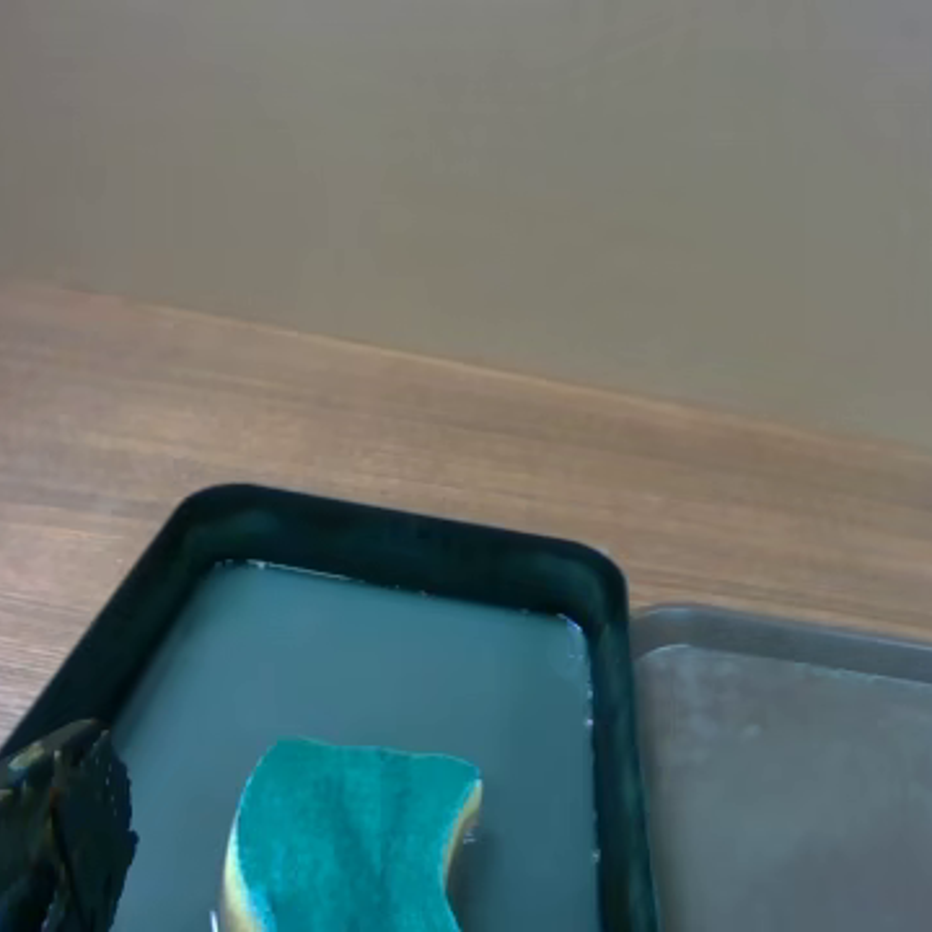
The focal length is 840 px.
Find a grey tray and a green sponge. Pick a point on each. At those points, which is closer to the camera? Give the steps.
Grey tray: pixel (809, 721), depth ≈ 35.8 cm
Green sponge: pixel (353, 816), depth ≈ 24.1 cm
Comparison: 24.1 < 35.8
Answer: green sponge
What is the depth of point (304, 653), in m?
0.33
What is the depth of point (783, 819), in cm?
31.0
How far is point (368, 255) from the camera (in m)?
0.58
